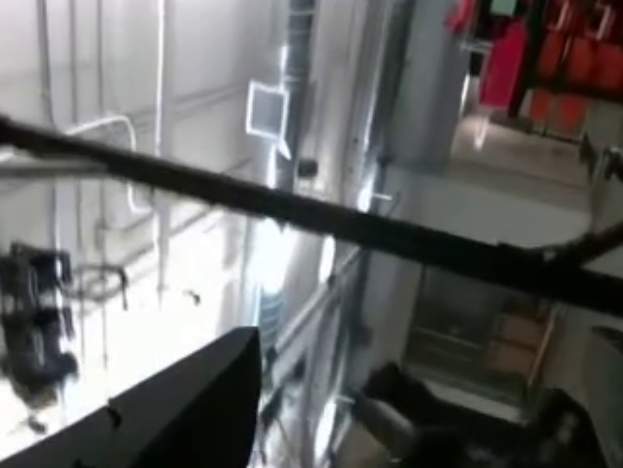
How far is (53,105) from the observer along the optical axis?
110.61 inches

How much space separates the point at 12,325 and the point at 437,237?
2.607m

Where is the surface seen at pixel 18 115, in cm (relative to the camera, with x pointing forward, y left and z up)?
(265.9, 119.5, 48.3)

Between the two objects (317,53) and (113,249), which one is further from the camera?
(317,53)

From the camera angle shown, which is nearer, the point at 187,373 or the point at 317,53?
the point at 187,373

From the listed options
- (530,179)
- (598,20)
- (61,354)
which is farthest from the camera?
(530,179)

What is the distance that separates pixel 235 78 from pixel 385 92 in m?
1.677

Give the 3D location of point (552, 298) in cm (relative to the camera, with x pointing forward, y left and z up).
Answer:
(69.5, -27.5, -7.3)

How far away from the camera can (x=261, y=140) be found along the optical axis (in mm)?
4629

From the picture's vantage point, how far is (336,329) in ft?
18.126

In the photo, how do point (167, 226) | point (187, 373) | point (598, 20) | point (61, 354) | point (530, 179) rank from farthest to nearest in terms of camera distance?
point (530, 179)
point (167, 226)
point (61, 354)
point (598, 20)
point (187, 373)

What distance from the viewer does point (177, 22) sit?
136.82 inches

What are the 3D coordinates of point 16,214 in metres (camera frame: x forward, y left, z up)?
(2.867, 1.299, 0.084)

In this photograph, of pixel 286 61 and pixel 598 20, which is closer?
pixel 598 20

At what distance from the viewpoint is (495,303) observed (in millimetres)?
5076

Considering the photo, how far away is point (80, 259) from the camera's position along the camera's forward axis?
331.1cm

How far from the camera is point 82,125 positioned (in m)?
3.020

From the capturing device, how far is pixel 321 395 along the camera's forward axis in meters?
5.582

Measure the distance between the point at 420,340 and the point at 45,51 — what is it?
3713mm

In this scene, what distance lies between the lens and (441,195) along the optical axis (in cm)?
556.5

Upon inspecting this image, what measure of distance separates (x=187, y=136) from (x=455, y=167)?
2.570m

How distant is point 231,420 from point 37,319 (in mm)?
3025

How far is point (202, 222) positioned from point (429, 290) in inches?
82.08
